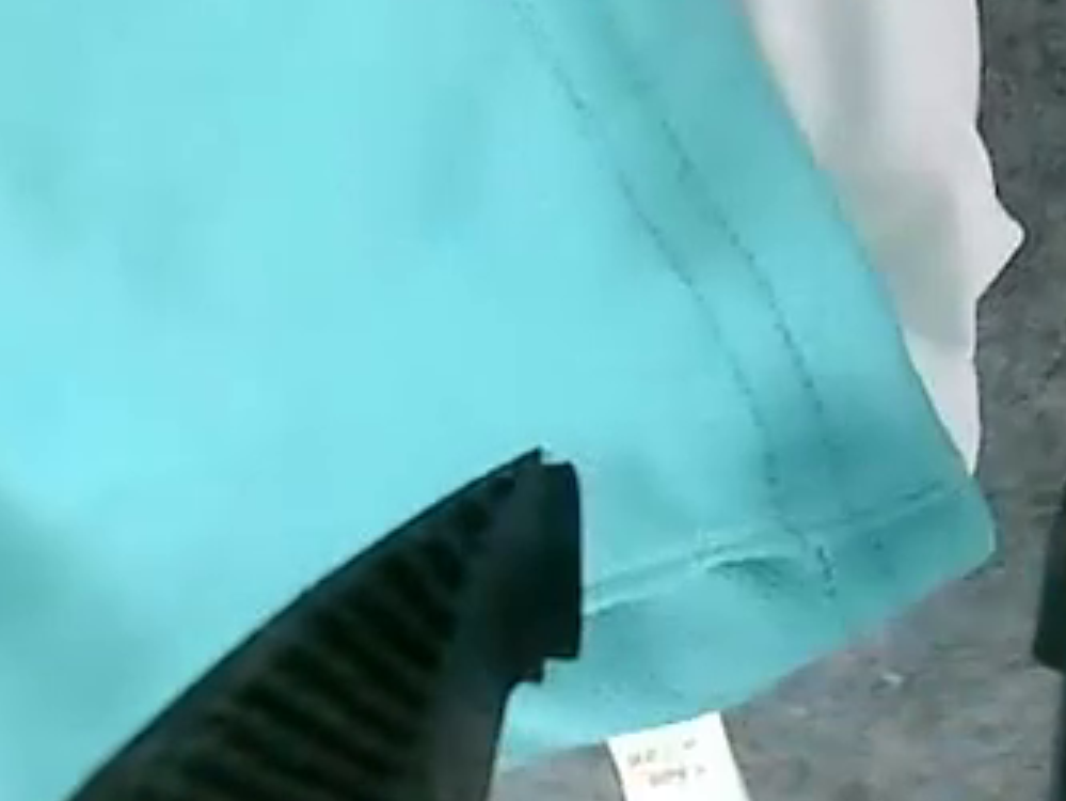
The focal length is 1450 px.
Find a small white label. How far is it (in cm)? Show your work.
Pixel: (680, 780)
Edge pixels: (626, 797), (734, 764)
Apparent size = sqrt((734 - 626)^2 + (797 - 764)^2) = 113 px
True size ≈ 1.3 cm
Depth = focal length * true size / apparent size = 1450 * 1.3 / 113 = 16.7 cm
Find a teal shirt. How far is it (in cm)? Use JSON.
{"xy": [225, 116], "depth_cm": 14.4}
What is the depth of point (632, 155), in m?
0.136
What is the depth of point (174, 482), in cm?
16.2
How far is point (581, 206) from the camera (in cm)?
14.0
